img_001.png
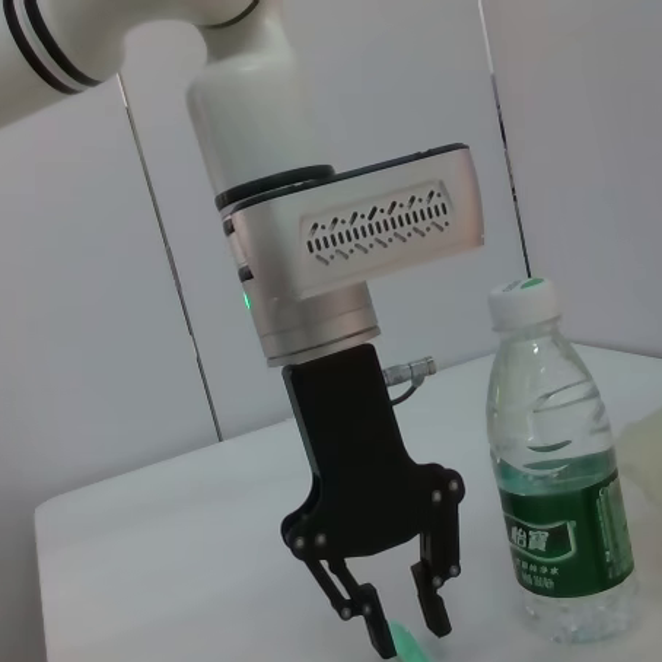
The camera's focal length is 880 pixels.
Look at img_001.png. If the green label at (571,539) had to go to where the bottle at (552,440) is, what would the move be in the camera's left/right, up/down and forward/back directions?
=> 0.9 cm to the left, 4.7 cm up and 0.2 cm back
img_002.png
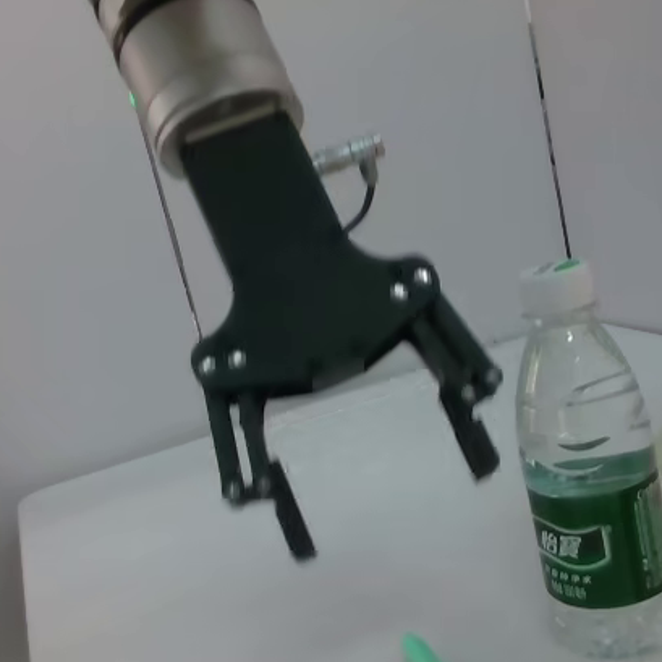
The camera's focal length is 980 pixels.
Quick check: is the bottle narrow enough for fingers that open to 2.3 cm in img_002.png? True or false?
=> False
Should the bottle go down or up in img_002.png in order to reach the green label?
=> Down
